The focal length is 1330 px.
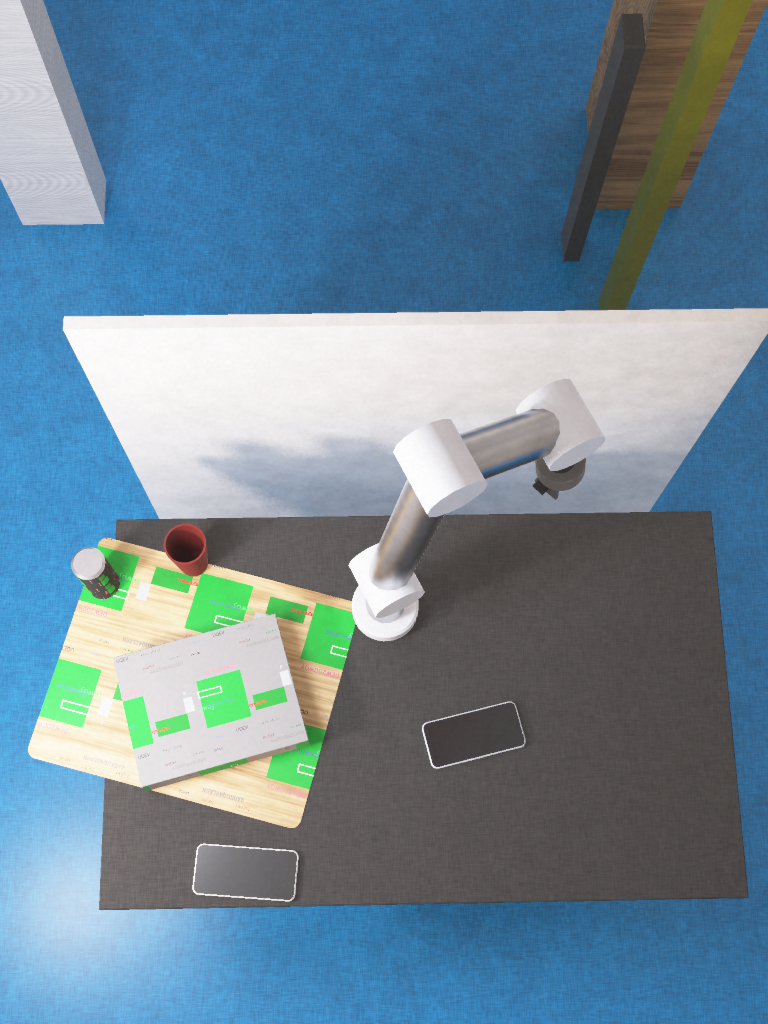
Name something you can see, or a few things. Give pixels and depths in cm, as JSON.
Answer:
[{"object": "box", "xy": [210, 702], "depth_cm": 206.8}, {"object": "can", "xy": [95, 572], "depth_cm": 205.0}]

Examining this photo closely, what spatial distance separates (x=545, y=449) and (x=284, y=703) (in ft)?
2.16

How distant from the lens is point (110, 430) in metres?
2.97

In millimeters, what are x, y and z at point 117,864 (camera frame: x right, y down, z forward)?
(-412, 545, 2049)

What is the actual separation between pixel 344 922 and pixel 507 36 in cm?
213.8

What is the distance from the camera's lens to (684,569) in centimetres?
220.1

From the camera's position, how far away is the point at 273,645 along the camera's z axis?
209.6cm

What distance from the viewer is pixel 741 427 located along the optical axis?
9.799 feet

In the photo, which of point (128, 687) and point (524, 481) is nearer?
point (128, 687)

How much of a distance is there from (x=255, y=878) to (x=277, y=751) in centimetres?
19.4

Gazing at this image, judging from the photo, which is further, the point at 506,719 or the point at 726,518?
the point at 726,518

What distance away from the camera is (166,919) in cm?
265.5

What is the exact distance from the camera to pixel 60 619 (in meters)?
2.84

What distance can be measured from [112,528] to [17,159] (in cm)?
82.0

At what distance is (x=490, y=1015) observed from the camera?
2.61 metres

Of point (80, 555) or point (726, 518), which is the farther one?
point (726, 518)

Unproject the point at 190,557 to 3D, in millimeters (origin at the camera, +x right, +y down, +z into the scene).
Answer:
(-320, 75, 2193)

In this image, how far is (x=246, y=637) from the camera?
6.888ft
